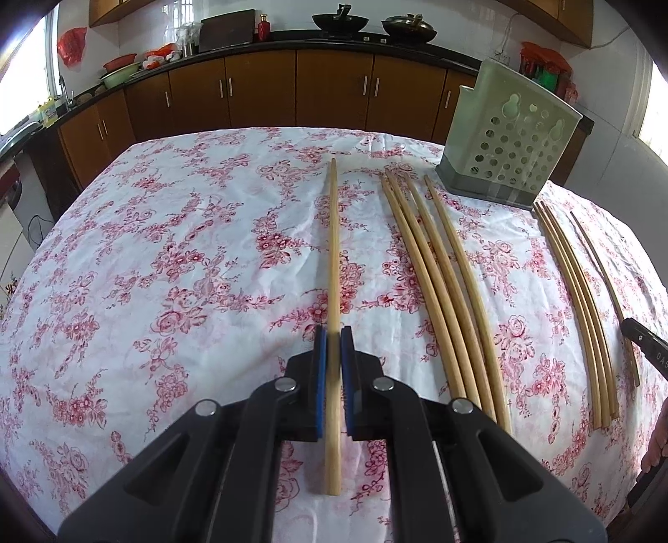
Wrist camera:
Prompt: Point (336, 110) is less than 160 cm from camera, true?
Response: yes

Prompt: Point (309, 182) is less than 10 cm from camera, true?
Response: no

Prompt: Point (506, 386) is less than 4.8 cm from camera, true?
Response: no

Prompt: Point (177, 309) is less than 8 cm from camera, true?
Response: no

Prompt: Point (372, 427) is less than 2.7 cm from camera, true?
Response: no

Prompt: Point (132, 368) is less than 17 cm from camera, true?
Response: yes

